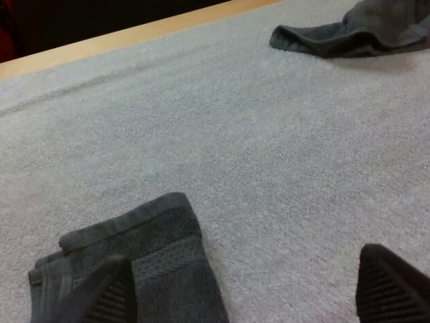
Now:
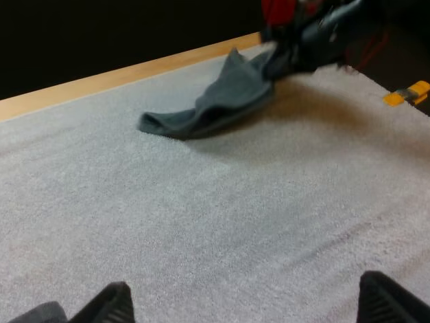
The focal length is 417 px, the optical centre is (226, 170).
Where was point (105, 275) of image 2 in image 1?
[234, 181]
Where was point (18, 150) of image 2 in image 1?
[156, 66]
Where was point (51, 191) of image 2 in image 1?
[185, 101]
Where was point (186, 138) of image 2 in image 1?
[329, 56]
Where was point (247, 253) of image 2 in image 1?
[401, 173]
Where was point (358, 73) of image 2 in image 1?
out of view
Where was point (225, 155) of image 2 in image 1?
[375, 72]
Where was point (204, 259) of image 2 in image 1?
[345, 175]
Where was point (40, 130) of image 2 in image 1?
[177, 48]
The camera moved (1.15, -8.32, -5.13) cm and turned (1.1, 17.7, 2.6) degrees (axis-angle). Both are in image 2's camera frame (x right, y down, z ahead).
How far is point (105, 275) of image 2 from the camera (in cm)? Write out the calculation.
Same point in image 1: (234, 181)
Lens distortion: small
Corrected for the turn = (234, 181) rotated by (-1.1, -17.7, -2.6) degrees = (102, 192)
Parallax in y = 192 - 275 = -83 px
Pixels from centre = 192 - 170 = 22 px
Depth = (focal length * move down - pixels from centre * move ahead) / parallax = (417 * (-8.32) - 22 * (-5.13)) / (-83) = (-3469.44 - (-112.86)) / (-83) = -3356.58 / (-83) = 40.4 cm
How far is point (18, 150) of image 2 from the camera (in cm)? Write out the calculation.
Same point in image 1: (156, 66)
Lens distortion: small
Corrected for the turn = (156, 66) rotated by (-1.1, -17.7, -2.6) degrees = (7, 70)
Parallax in y = 70 - 150 = -80 px
Pixels from centre = 70 - 170 = -100 px
Depth = (focal length * move down - pixels from centre * move ahead) / parallax = (417 * (-8.32) - (-100) * (-5.13)) / (-80) = (-3469.44 - 513) / (-80) = -3982.44 / (-80) = 49.8 cm
